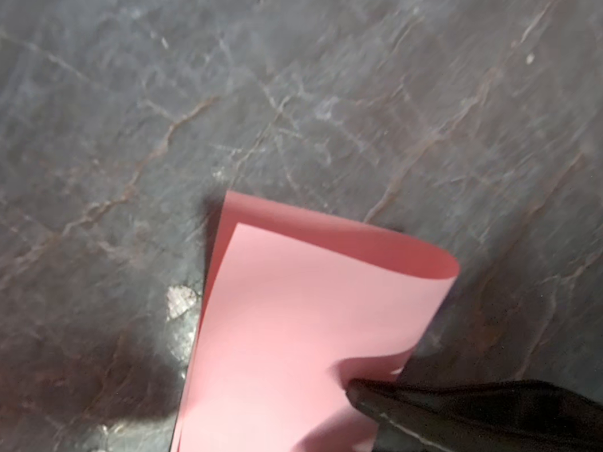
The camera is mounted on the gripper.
Operator: How far away from the viewer does the point at x=309, y=415 sit? (Unit: cm) Just the number.
Robot: 12.5
Operator: So how far is the point at x=468, y=352 from the point at x=434, y=428? (Unit: cm) Just the number.
Robot: 4.8
Operator: Which is the far one, the point at x=449, y=58 or the point at x=78, y=149?
Robot: point at x=449, y=58
Operator: the point at x=468, y=352 or the point at x=434, y=428 nearer to camera
Robot: point at x=434, y=428
Operator: Give the depth of the point at x=345, y=370 relative to the camera. (Unit: cm) Just the number.
Robot: 12.7
Operator: What's the range from the camera to the point at x=450, y=226? (Unit: cm) Just the number.
Robot: 14.1
Operator: How far apart, point to point, are the point at x=450, y=226 and the point at x=449, y=58? (Unit: cm) Just the number.
Robot: 4.7
